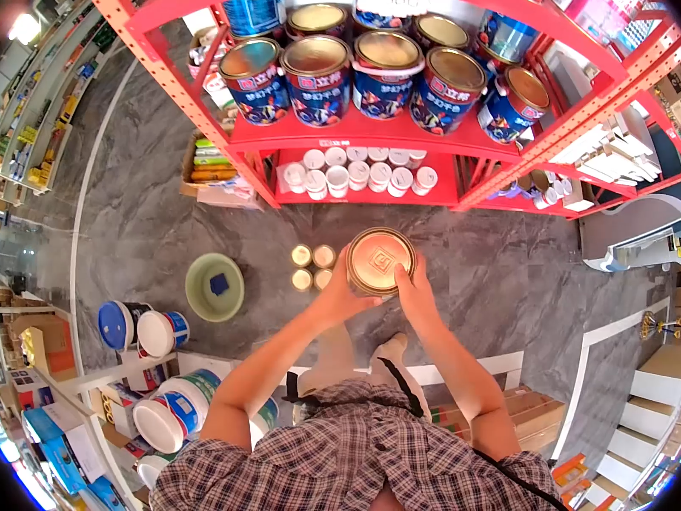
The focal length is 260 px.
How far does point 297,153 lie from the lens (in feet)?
4.564

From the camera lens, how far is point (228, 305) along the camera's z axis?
56.37 inches

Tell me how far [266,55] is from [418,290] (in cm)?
77.0

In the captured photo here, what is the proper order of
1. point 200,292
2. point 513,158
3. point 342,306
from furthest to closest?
point 200,292 > point 513,158 > point 342,306

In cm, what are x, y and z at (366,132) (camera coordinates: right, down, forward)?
(12.0, -57.6, 112.8)

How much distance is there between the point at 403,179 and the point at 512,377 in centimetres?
157.0

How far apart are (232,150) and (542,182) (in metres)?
1.685

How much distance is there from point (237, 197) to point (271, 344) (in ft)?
3.695

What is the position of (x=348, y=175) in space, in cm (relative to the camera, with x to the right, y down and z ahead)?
(3.8, -37.4, 119.0)

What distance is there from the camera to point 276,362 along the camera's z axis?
37.1cm

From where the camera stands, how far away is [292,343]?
1.227 ft

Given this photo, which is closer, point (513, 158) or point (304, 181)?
point (513, 158)

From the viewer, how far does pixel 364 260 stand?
1.376 feet

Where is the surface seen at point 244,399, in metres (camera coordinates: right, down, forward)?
(-0.149, 0.225, 0.343)

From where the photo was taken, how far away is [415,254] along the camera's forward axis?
42.1 centimetres

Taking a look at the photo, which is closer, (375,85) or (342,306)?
(342,306)

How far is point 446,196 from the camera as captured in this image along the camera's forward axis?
1.393 metres

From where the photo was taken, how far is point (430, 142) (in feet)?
3.815

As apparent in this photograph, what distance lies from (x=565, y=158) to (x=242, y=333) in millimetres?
1823

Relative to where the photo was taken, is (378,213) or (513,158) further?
(378,213)

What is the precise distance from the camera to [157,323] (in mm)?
1156

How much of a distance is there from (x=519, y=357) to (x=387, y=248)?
172.9cm

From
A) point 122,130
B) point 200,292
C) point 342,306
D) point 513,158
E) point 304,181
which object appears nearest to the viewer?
point 342,306
